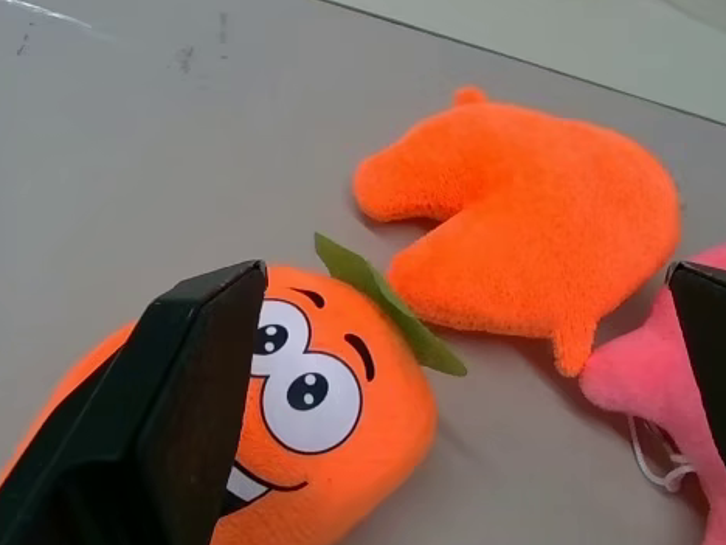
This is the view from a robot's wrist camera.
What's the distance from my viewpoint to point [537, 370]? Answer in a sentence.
Point [537, 370] is at a depth of 19.9 cm.

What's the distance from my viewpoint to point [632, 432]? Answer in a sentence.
Point [632, 432] is at a depth of 19.1 cm.

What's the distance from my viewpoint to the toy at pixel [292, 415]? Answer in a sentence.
The toy at pixel [292, 415] is at a depth of 13.6 cm.

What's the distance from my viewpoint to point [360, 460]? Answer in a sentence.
Point [360, 460] is at a depth of 13.7 cm.

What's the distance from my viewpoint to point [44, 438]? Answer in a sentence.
Point [44, 438] is at a depth of 6.5 cm.

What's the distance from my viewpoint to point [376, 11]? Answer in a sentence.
Point [376, 11] is at a depth of 29.4 cm.

